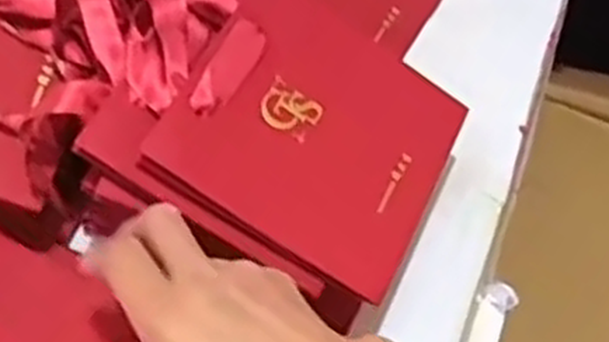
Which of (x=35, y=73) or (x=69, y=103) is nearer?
(x=69, y=103)

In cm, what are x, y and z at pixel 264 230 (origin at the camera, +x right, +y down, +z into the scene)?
(-1.9, 2.9, 45.1)

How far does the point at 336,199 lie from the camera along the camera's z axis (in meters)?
0.474

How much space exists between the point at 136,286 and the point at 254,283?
5.0cm

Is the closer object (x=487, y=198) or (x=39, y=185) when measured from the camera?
(x=39, y=185)

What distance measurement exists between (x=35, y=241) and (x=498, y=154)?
27.9cm

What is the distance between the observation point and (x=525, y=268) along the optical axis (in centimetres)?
100.7

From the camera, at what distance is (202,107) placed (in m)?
0.463

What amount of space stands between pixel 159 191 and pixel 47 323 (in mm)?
96

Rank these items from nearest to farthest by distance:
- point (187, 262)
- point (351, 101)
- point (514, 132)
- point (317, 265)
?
point (187, 262) < point (317, 265) < point (351, 101) < point (514, 132)

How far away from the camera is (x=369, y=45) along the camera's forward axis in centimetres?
52.3

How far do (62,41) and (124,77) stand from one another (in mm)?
58

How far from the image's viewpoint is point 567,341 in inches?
40.49

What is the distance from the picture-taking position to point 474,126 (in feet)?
1.915

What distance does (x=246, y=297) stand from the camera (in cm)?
38.2

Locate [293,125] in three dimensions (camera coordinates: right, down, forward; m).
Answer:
(-0.005, -0.024, 0.483)

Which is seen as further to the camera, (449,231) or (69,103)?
(449,231)

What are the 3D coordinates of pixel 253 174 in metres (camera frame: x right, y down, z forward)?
(-0.025, 0.002, 0.460)

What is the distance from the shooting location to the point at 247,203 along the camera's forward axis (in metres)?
0.451

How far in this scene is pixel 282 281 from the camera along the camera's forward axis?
0.395m

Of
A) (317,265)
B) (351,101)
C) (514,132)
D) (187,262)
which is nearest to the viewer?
(187,262)

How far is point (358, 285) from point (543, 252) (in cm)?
58.0
